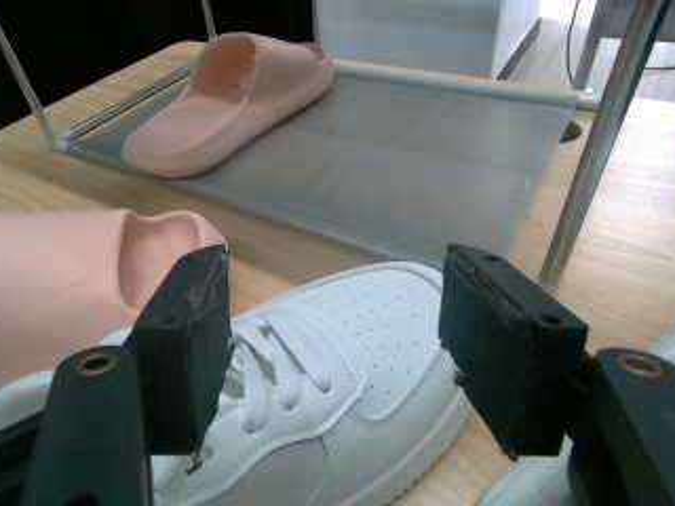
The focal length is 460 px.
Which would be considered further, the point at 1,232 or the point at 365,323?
the point at 1,232

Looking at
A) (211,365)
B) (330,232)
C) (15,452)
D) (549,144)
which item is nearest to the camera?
(15,452)

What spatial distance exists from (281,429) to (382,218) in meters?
0.212

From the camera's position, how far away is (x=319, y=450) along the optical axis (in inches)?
6.11

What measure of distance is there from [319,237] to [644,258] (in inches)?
8.01

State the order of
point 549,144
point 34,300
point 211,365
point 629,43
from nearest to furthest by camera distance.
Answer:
point 211,365 < point 629,43 < point 34,300 < point 549,144

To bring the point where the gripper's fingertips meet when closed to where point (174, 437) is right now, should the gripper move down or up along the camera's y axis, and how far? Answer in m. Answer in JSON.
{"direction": "down", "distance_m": 0.025}

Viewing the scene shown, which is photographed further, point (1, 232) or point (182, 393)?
point (1, 232)

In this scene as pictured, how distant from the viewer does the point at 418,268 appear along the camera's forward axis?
22.3 centimetres

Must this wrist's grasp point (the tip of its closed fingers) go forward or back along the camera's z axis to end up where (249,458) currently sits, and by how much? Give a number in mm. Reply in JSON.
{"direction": "forward", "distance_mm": 25}

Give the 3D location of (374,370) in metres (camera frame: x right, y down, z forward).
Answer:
(0.014, 0.044, 0.176)

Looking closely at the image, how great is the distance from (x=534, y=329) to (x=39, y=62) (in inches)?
50.74

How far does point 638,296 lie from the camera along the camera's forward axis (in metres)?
0.276

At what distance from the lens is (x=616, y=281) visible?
28.5 cm

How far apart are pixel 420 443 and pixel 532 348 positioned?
130mm

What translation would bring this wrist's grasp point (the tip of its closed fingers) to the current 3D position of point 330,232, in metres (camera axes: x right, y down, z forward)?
(-0.004, -0.020, 0.213)

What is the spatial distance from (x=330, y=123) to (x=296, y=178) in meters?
0.092

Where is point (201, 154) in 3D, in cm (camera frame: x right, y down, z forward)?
(-11.4, -8.2, 37.6)

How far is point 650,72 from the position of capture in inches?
73.74

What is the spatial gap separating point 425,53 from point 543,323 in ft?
6.165

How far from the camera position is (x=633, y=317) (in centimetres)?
26.6

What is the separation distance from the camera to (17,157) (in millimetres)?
450

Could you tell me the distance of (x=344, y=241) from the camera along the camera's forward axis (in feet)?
1.039

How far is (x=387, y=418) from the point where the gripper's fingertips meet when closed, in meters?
0.082

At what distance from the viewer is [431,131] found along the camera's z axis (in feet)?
1.372

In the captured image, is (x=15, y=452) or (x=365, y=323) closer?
(x=15, y=452)

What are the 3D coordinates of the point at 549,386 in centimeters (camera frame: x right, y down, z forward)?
(3.3, 2.1, 7.4)
